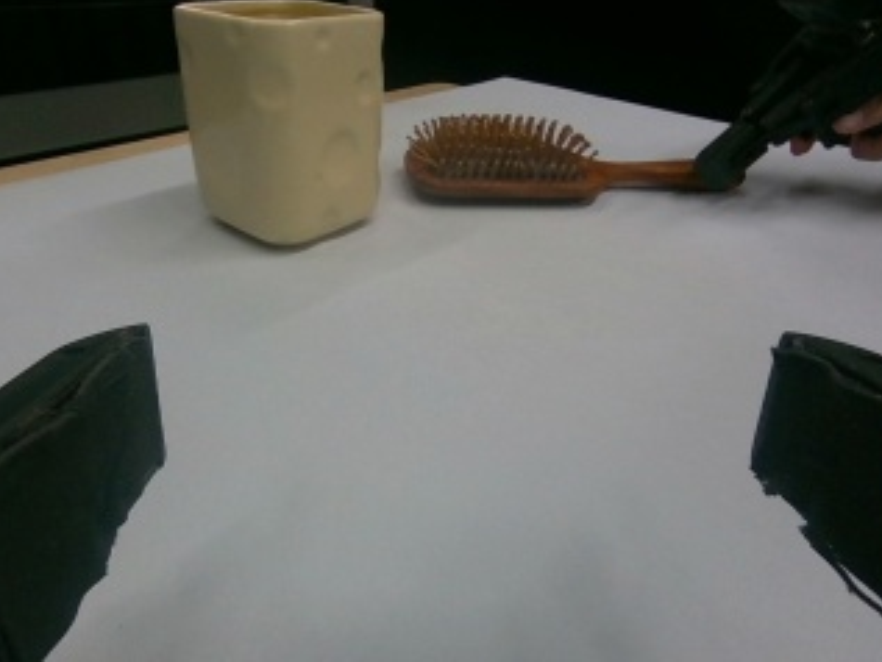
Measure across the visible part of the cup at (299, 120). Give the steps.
Physical span ≈ 9.9 cm
Edge pixels: (187, 120), (379, 120)
Apparent span = 379 − 187 = 192 px
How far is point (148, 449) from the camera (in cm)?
8.6
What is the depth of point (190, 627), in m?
0.150
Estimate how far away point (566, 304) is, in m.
0.290
